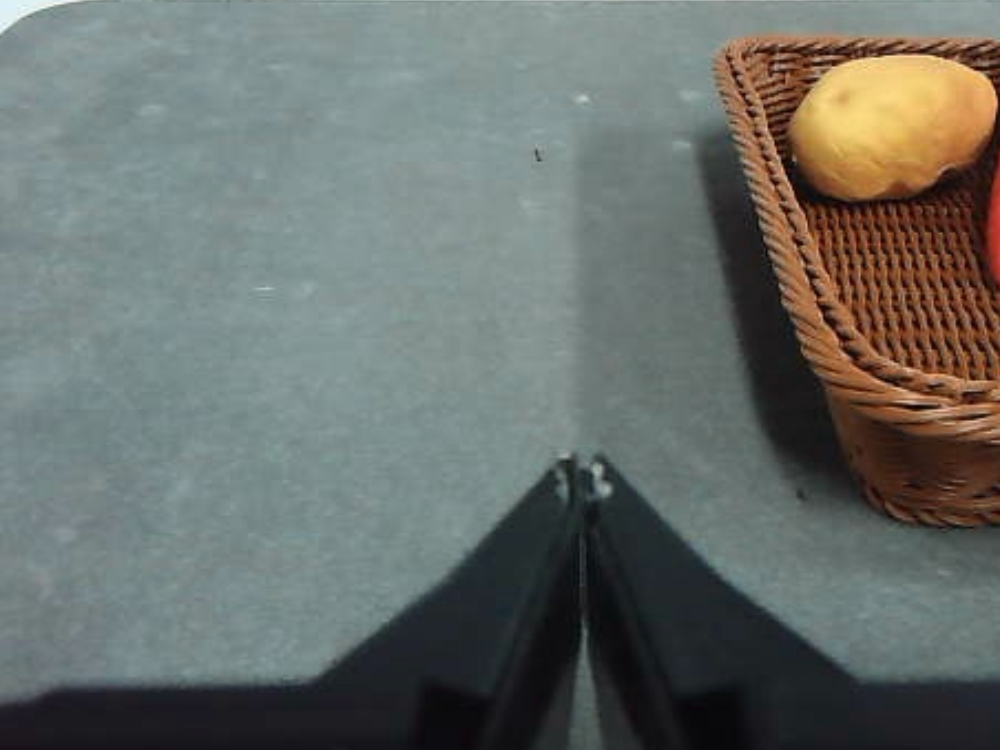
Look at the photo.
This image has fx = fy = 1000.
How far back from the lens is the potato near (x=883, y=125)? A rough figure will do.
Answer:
41 cm from the camera.
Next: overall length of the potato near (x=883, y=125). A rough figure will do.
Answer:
Best guess, 9 cm.
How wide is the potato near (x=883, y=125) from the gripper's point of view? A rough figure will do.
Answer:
Just about 6 cm.
